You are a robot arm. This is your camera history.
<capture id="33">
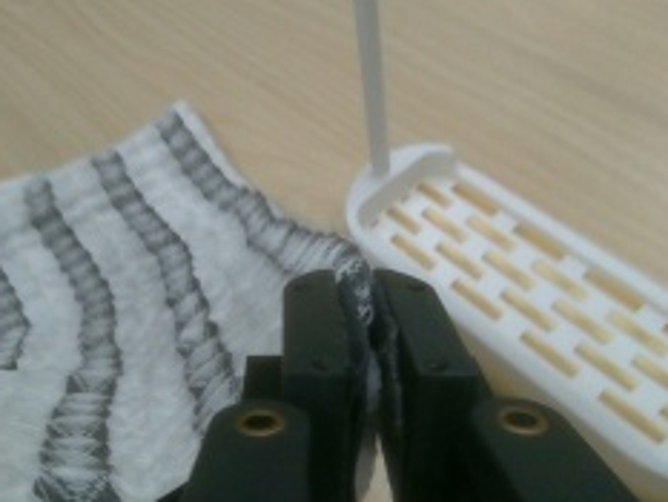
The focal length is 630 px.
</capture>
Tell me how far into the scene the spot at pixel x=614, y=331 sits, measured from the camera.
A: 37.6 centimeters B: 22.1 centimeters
B
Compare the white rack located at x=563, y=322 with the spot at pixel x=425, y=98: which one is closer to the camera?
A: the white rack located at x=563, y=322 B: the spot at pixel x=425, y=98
A
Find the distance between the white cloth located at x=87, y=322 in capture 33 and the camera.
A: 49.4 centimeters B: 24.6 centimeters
B
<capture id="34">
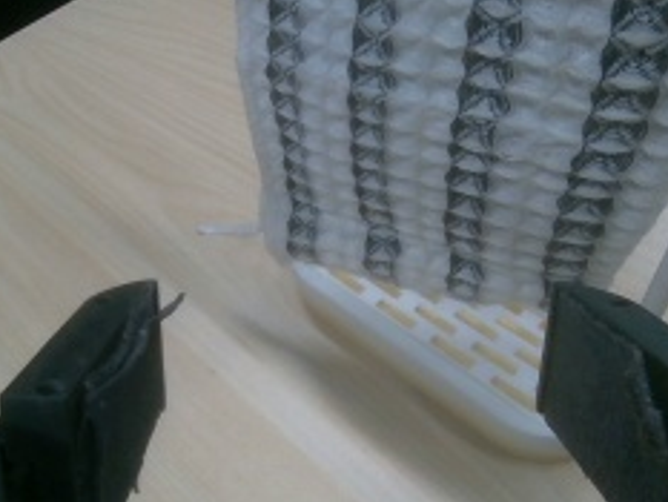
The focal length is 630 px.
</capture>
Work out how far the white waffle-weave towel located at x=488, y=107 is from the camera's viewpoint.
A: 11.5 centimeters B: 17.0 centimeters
B
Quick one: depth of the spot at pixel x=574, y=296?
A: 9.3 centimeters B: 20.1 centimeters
A
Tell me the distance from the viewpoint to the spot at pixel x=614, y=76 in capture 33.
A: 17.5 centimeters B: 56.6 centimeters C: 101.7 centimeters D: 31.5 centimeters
D
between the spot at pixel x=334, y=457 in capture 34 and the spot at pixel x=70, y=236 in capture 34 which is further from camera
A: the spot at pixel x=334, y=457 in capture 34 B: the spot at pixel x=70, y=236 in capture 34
B
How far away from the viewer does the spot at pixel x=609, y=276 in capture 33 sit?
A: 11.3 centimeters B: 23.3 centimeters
B
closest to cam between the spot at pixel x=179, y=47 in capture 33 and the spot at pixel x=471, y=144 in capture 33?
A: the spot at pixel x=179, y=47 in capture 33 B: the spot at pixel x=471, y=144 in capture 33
B
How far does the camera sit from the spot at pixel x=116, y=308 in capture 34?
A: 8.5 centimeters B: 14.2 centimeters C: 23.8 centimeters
A
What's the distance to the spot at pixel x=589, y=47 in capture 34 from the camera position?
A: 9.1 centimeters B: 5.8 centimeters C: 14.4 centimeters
C
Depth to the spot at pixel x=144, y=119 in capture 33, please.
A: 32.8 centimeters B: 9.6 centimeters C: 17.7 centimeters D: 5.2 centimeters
A
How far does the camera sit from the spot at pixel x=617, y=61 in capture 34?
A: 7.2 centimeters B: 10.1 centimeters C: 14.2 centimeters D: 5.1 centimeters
C
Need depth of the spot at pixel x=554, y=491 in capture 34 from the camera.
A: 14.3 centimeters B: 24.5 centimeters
B
